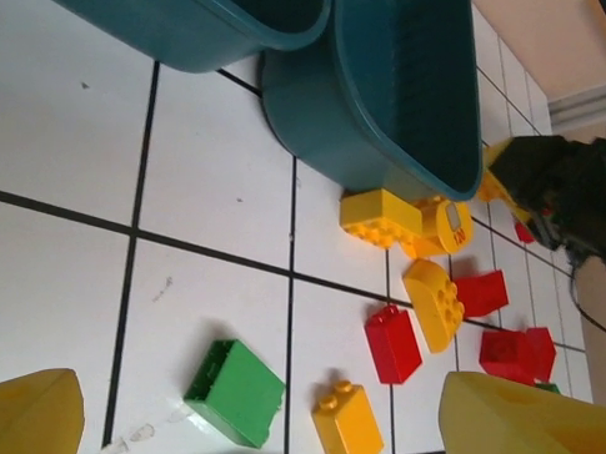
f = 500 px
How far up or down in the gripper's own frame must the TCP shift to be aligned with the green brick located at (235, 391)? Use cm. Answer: down by 8.9
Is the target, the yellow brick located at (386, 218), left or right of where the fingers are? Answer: right
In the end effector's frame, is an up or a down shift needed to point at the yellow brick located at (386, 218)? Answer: down
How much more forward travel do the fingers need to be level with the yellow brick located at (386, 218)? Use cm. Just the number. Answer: 19.7
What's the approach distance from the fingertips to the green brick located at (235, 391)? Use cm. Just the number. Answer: 8.7
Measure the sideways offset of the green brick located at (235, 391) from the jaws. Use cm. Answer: left by 1.0
